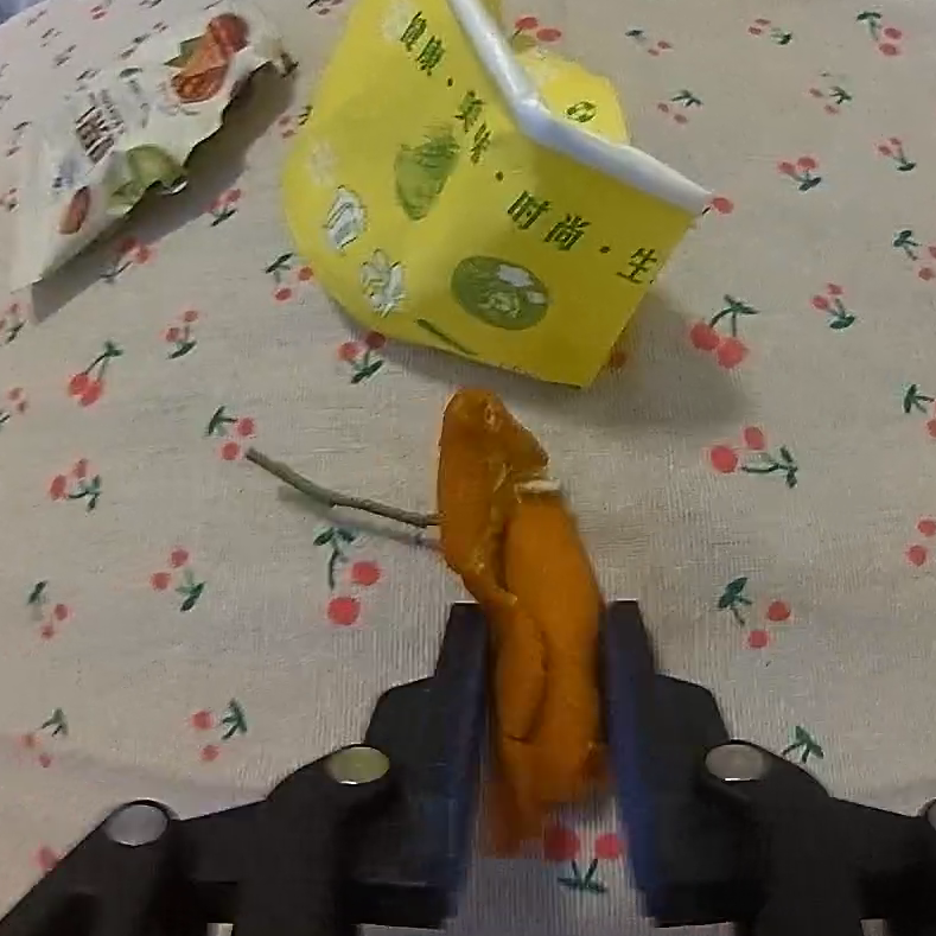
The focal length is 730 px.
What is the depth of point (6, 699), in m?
0.126
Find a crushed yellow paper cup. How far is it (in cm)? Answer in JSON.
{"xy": [469, 198], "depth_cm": 11.0}
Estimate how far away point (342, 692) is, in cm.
12.5
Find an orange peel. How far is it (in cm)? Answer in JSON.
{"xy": [511, 545], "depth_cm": 12.7}
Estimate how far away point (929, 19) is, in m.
0.189
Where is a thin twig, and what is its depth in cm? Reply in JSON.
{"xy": [333, 497], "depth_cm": 13.9}
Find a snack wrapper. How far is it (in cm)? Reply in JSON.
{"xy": [137, 140], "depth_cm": 16.1}
